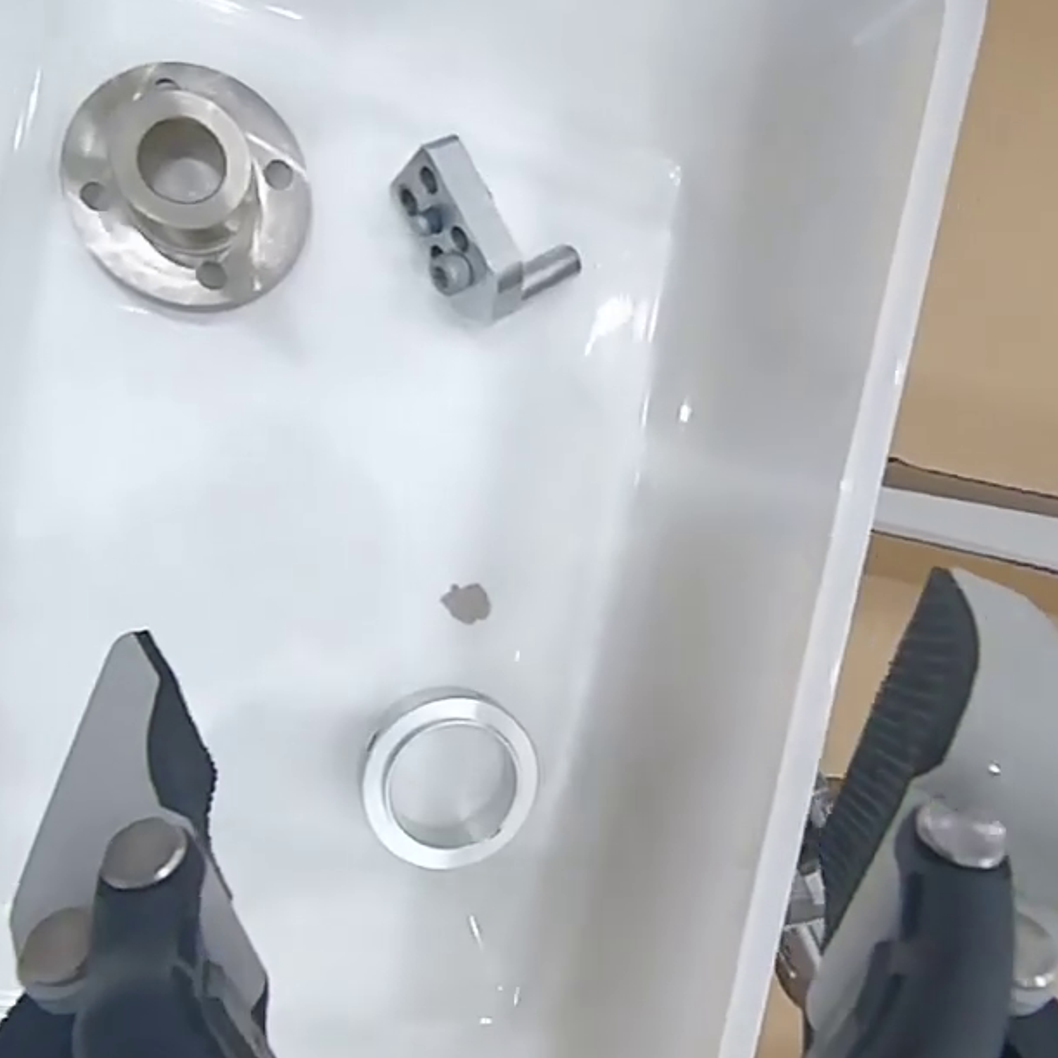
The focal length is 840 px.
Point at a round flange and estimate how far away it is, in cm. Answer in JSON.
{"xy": [186, 186], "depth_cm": 19.6}
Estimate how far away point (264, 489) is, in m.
0.22
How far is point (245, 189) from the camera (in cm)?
20.0
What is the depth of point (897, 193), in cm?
16.1
